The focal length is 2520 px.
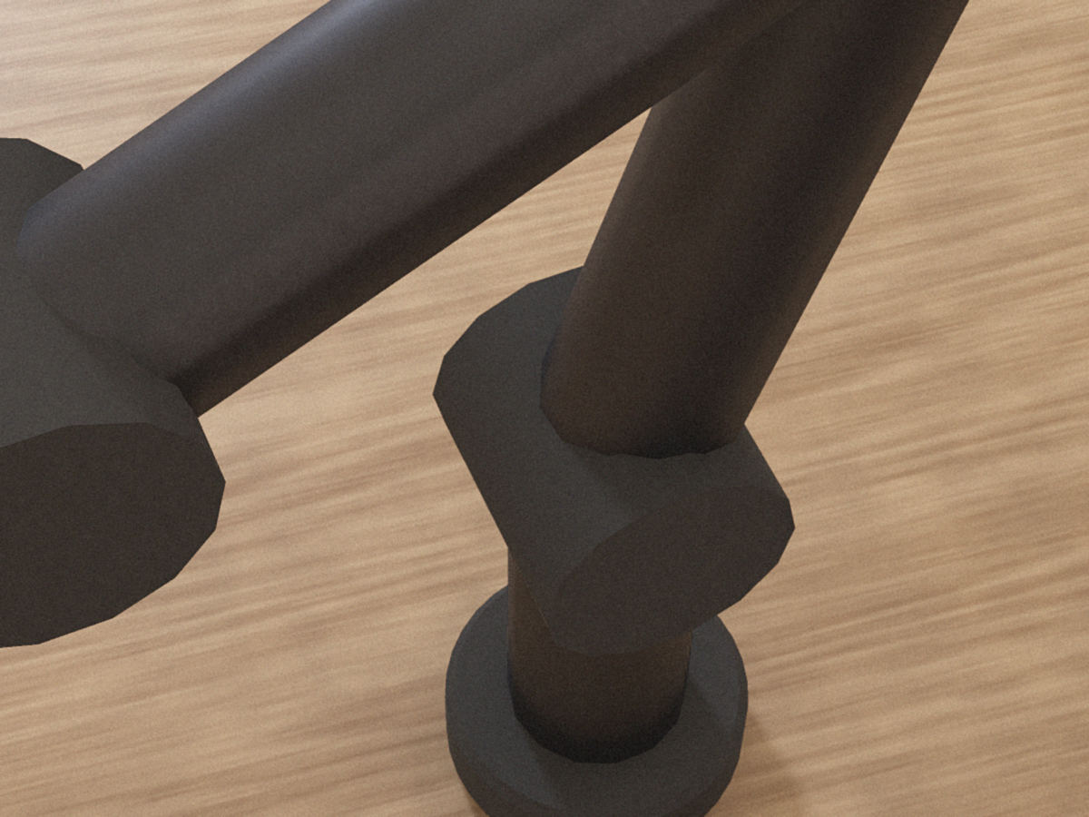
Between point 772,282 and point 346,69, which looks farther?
point 772,282

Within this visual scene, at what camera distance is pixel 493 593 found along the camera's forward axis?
1.087 meters

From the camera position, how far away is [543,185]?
1220 millimetres

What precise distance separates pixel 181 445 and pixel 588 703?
35.3 centimetres

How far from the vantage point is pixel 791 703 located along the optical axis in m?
1.058

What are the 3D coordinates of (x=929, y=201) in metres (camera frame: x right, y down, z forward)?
(0.186, -0.100, 1.217)

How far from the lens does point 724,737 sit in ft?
3.309

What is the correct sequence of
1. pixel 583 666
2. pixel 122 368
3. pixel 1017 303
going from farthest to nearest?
pixel 1017 303, pixel 583 666, pixel 122 368

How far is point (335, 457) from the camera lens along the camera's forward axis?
112.7 centimetres

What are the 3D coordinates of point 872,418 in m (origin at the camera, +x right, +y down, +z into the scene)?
(0.149, 0.005, 1.143)

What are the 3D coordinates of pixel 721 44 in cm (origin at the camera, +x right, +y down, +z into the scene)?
(4.7, -9.6, 66.3)

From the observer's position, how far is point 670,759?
3.290 ft

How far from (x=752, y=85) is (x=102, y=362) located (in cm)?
21.0

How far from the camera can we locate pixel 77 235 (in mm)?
646

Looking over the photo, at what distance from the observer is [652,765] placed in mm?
1001

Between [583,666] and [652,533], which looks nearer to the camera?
[652,533]

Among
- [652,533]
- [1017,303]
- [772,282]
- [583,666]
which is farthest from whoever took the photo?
[1017,303]

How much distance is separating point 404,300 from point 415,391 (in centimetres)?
5.3

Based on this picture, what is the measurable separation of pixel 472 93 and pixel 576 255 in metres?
0.556

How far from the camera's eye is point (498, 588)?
1.088 meters

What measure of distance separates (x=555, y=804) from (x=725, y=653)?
9.8cm

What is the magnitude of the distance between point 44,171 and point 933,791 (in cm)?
51.3
